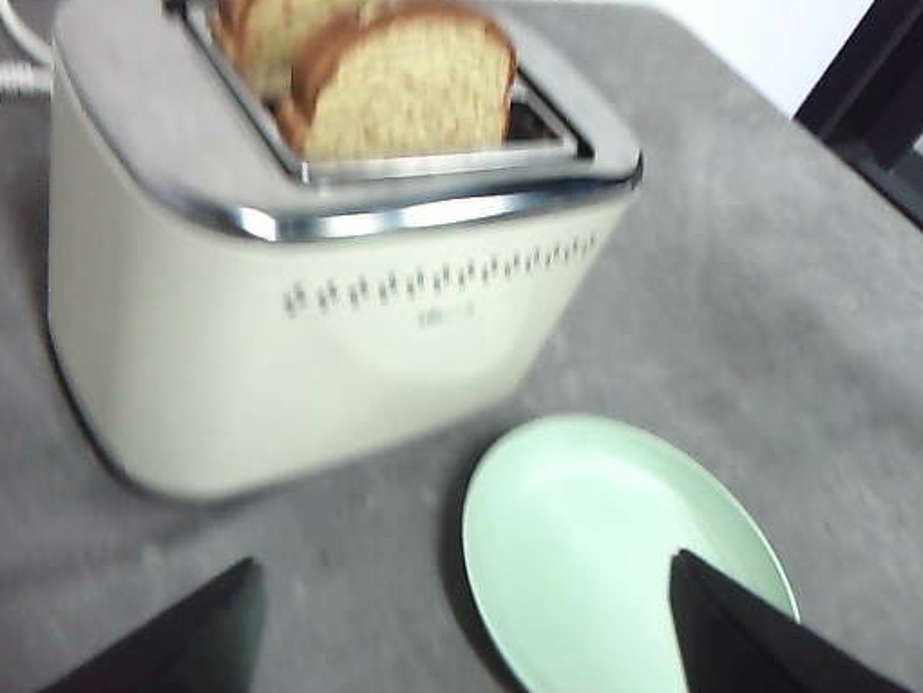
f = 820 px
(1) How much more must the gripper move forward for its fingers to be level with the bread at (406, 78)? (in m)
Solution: 0.238
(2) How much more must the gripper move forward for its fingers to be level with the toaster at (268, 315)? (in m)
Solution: 0.187
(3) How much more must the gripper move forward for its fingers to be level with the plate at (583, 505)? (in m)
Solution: 0.330
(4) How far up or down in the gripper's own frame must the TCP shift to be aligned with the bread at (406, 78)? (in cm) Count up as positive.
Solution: 6.8
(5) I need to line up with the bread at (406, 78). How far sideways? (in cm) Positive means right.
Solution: -2.6
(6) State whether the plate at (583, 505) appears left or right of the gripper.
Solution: right
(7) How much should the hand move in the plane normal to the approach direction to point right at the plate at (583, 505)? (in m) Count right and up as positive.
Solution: (0.067, -0.173)
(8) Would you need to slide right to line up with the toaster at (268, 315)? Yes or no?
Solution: No.
